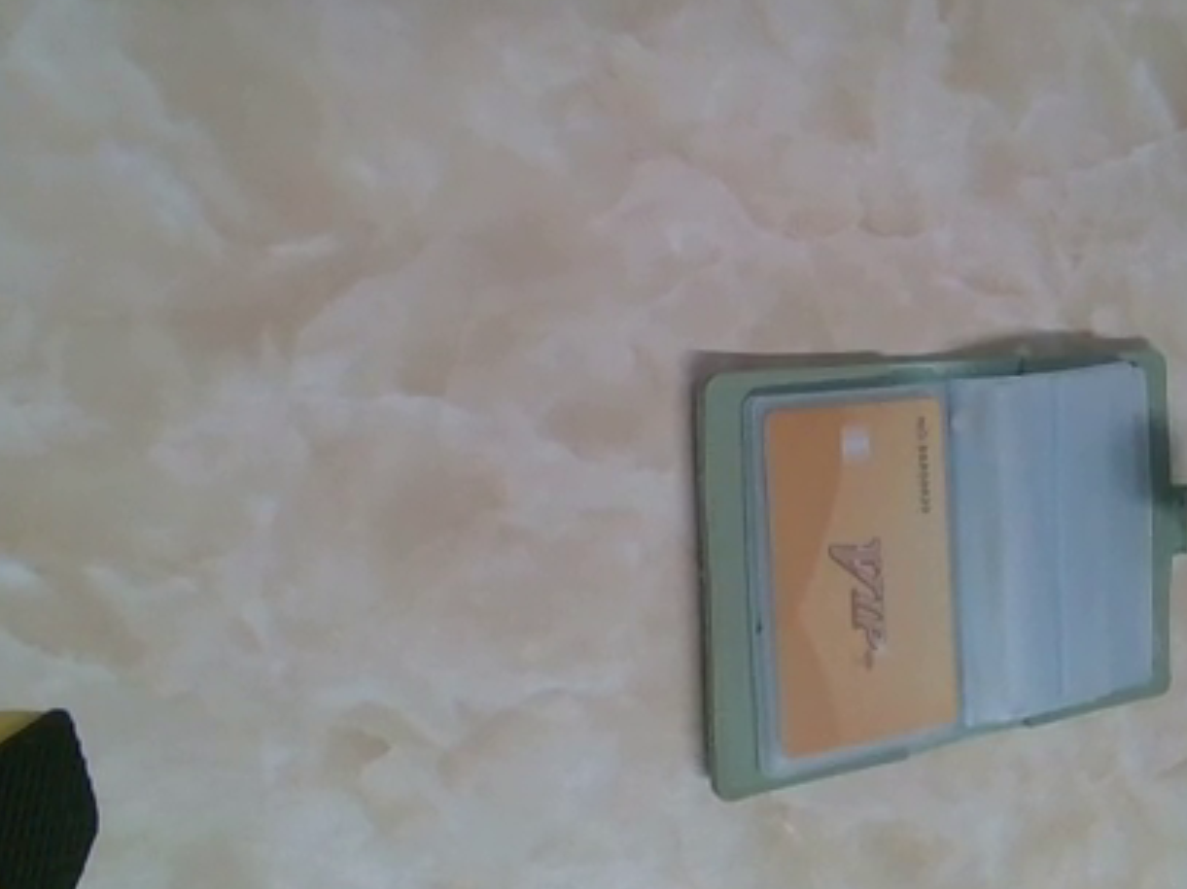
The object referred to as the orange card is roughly 0.086 m long.
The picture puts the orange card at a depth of 0.290 m.
